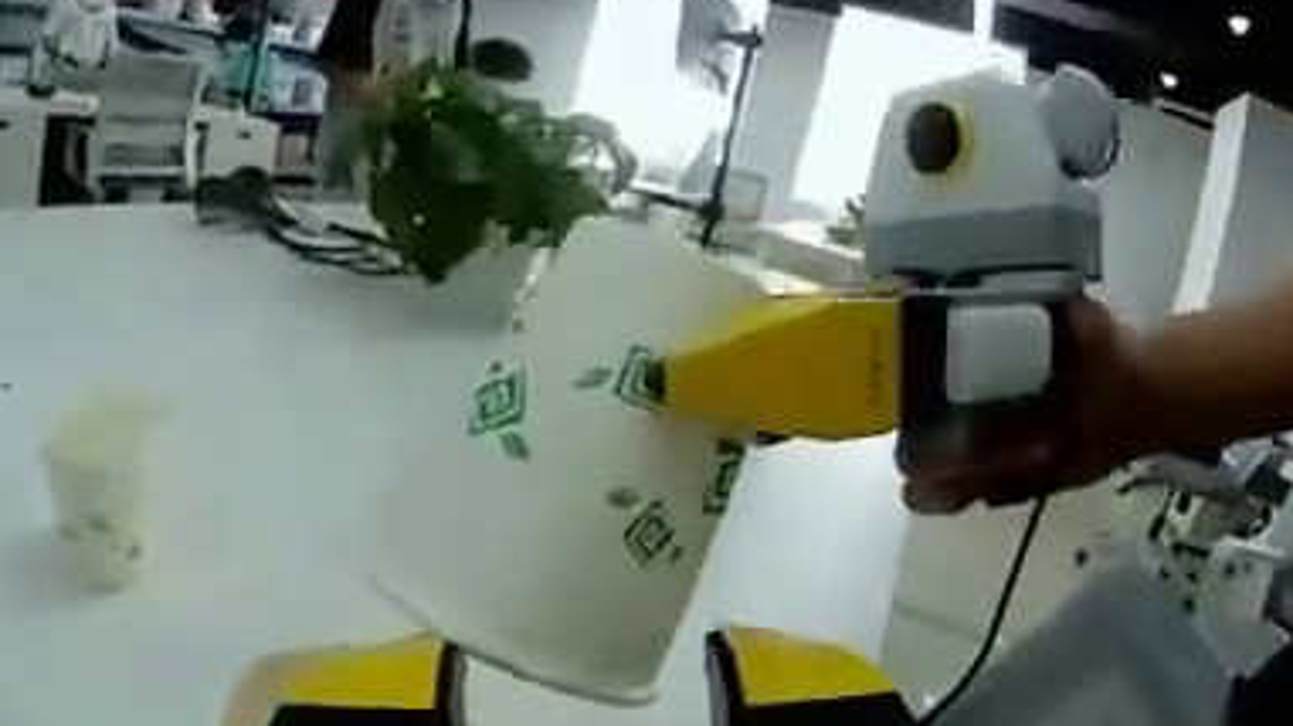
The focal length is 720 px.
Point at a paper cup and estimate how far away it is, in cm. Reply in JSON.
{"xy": [548, 530], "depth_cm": 12.1}
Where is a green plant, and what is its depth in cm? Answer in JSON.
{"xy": [473, 167], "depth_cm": 76.8}
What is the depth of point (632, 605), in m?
0.123
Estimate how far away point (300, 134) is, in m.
4.994
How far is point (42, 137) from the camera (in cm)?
214.9
